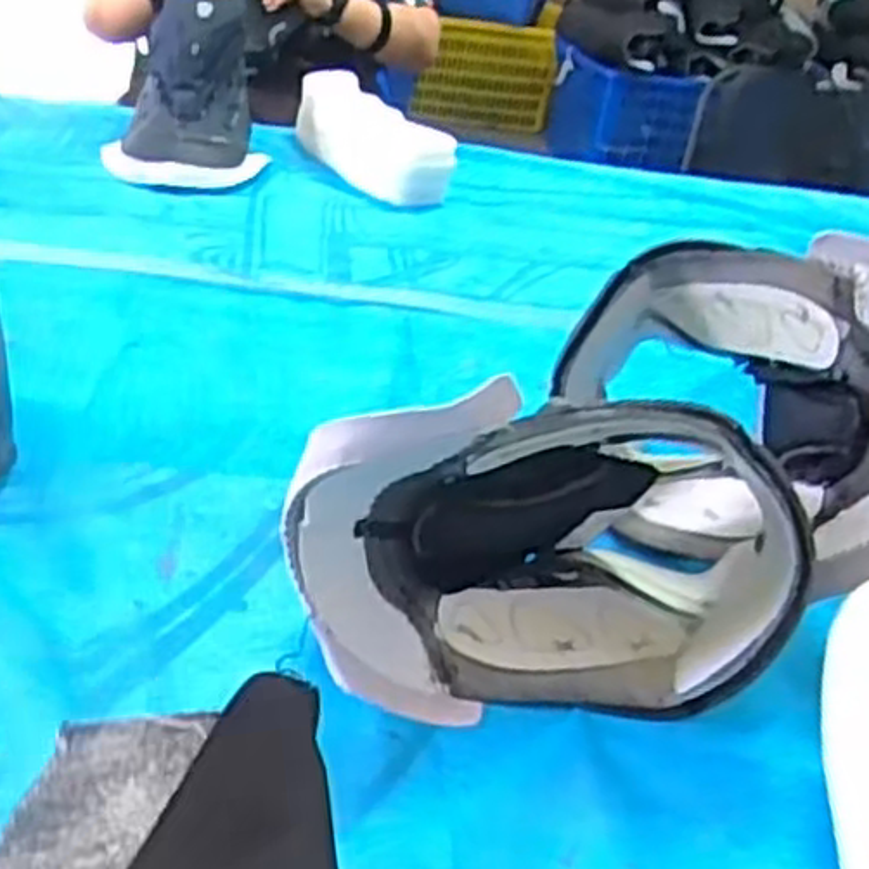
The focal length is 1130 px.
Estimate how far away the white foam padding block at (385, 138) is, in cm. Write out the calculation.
Endpoints: (301, 98), (447, 191)
Real size ≈ 20.7 cm
Size in the image = √((447 - 301)² + (191 - 98)²) = 173 px
Distance = focal length · real size / size in the image = 1130 · 20.7 / 173 = 135.2 cm
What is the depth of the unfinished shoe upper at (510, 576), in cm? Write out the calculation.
Endpoints: (283, 554), (812, 538)
Real size ≈ 29.4 cm
Size in the image = √((812 - 283)² + (554 - 538)²) = 529 px
Distance = focal length · real size / size in the image = 1130 · 29.4 / 529 = 62.8 cm
